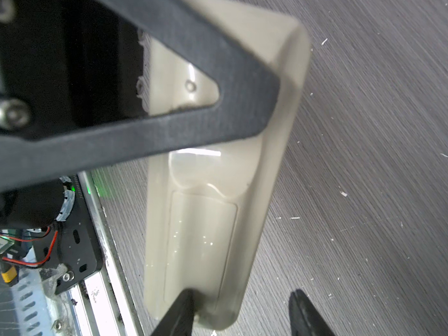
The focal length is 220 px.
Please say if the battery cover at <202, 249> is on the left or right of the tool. left
